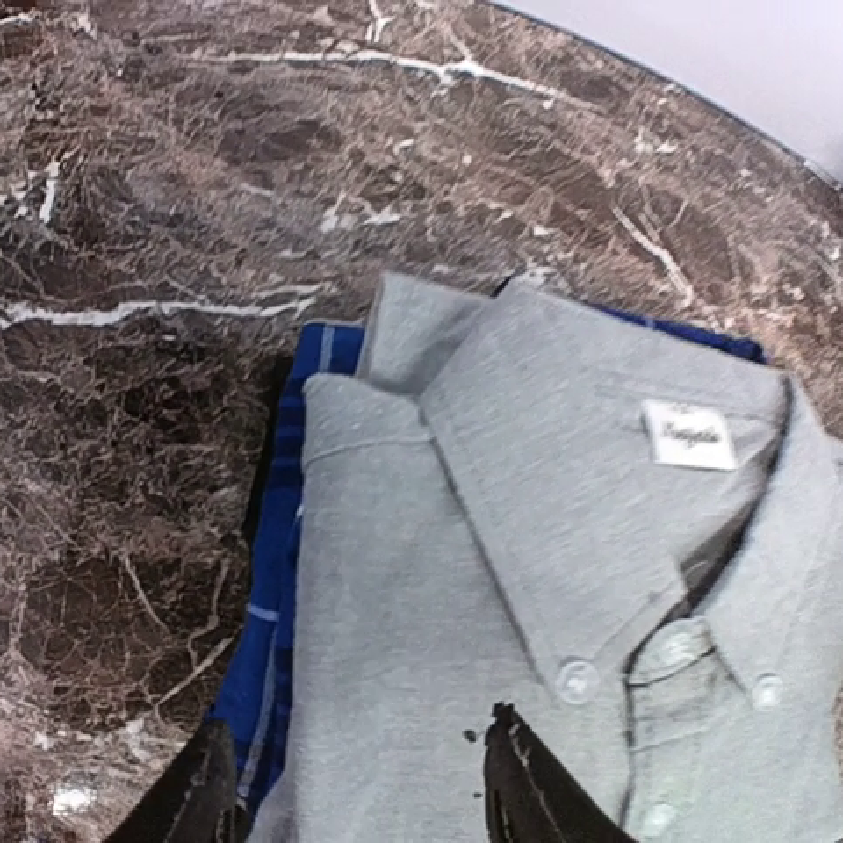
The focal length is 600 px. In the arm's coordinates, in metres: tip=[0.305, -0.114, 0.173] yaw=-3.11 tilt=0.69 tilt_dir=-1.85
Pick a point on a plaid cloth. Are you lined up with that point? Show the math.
Plaid cloth: at (255, 694)
Going straight down, the gripper lands at: (316, 691)
Offset right in the picture ≈ -0.011 m
Offset up in the picture ≈ -0.010 m
Picture right, in the arm's axes = (cos(yaw), sin(yaw)) = (cos(-3.11), sin(-3.11)) = (-1.000, -0.032)
Picture up, in the arm's axes = (-sin(yaw), cos(yaw)) = (0.032, -1.000)
Move = offset right * picture right + offset up * picture up = -0.011 * (-1.000, -0.032) + (-0.010) * (0.032, -1.000) = (0.011, 0.010) m
Target = tip + move = (0.305, -0.114) + (0.011, 0.010) = (0.316, -0.104) m
Distance to move = sqrt(0.011^2 + 0.010^2) = 0.015 m
Lined up (within 0.02 m)? 0.015 < 0.02, so yes
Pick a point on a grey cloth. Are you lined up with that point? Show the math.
Grey cloth: at (501, 548)
Going straight down, the gripper lands at: (316, 691)
Offset right in the picture ≈ 0.049 m
Offset up in the picture ≈ 0.033 m
Picture right, in the arm's axes = (cos(yaw), sin(yaw)) = (cos(-3.11), sin(-3.11)) = (-1.000, -0.032)
Picture up, in the arm's axes = (-sin(yaw), cos(yaw)) = (0.032, -1.000)
Move = offset right * picture right + offset up * picture up = 0.049 * (-1.000, -0.032) + 0.033 * (0.032, -1.000) = (-0.048, -0.035) m
Target = tip + move = (0.305, -0.114) + (-0.048, -0.035) = (0.257, -0.149) m
Distance to move = sqrt((-0.048)^2 + (-0.035)^2) = 0.059 m
Lined up (within 0.02 m)? 0.059 >= 0.02, so no
